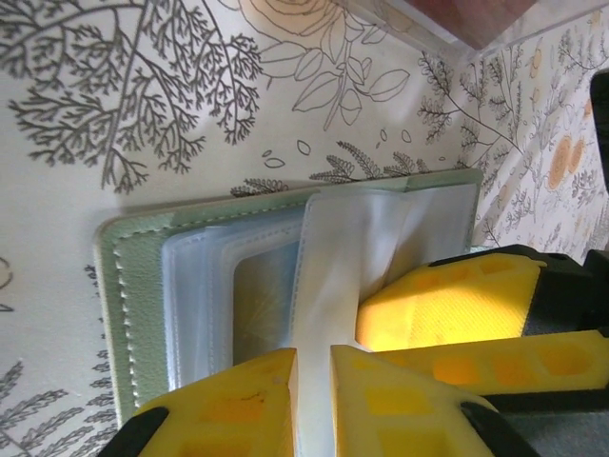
Query: Can you tell how far point (73, 150) is from the camera?
Result: approx. 6 cm
Query: am i right that point (114, 29) is further from camera than point (282, 207)
Result: no
Query: Camera distance of point (353, 441)?
Result: approx. 5 cm
Query: What's the z-distance of point (201, 219) from the camera?
Result: approx. 8 cm
Query: What distance is point (405, 309) from the camera at?
Result: approx. 13 cm
Query: the camera and point (299, 24) more than 4 cm apart?
Result: yes
Query: So how far is point (201, 219) from point (282, 207)?
Result: approx. 2 cm
